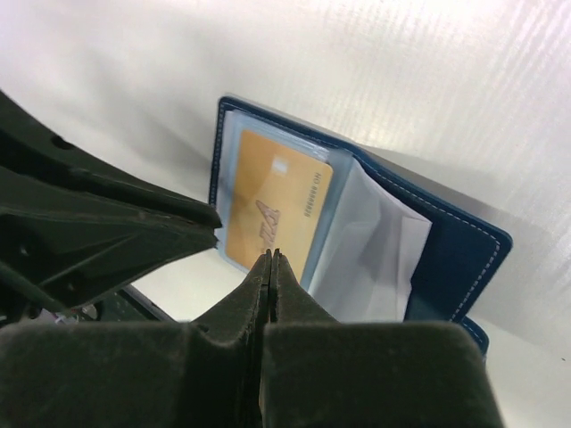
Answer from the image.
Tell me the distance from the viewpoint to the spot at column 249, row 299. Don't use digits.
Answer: nine centimetres
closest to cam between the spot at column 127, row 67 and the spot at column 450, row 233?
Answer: the spot at column 450, row 233
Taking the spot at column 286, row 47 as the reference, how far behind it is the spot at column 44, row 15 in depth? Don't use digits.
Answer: nine centimetres
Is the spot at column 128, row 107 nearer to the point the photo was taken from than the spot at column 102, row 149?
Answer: yes
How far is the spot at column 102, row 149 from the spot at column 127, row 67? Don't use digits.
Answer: eight centimetres
